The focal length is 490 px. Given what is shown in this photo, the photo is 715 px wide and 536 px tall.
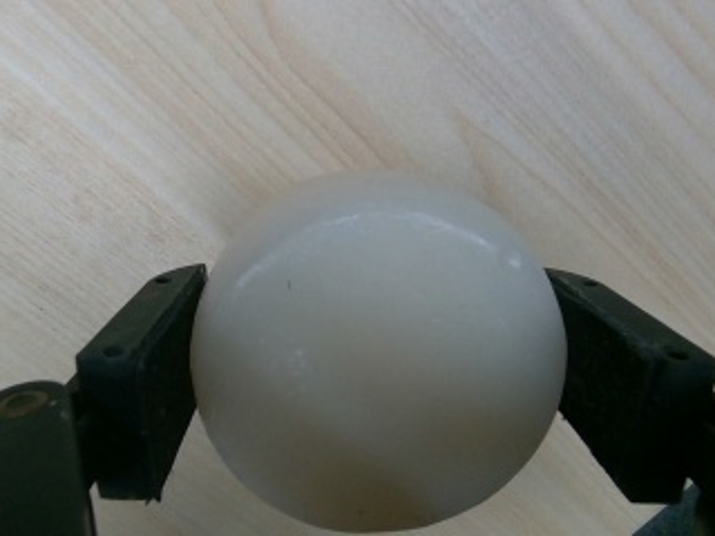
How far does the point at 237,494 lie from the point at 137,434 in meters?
0.098

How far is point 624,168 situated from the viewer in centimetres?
13.9

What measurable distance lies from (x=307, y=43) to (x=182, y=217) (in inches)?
2.20

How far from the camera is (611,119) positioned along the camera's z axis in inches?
5.32

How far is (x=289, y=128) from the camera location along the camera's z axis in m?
0.126

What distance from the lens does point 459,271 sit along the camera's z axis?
0.076 m

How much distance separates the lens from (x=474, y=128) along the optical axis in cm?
13.2

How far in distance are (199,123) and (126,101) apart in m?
0.019

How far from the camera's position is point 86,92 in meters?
0.118

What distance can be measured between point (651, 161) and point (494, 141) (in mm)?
45

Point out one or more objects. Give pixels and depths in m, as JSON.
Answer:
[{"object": "smooth white ball", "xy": [376, 358], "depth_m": 0.077}]

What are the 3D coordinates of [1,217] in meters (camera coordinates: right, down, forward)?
(-0.096, -0.013, 0.123)

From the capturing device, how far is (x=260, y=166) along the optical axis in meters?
0.128

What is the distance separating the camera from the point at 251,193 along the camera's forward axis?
0.424 feet

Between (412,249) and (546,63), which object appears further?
(546,63)

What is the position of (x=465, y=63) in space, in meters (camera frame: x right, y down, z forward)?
(0.028, -0.053, 0.127)

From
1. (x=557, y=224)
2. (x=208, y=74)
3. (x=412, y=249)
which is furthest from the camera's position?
(x=557, y=224)
